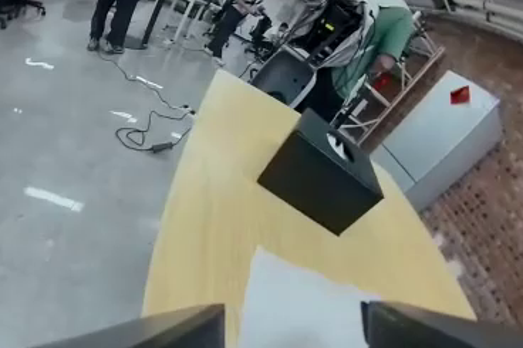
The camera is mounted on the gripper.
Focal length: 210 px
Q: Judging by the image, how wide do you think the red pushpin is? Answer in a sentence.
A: I can't see the red pushpin here.
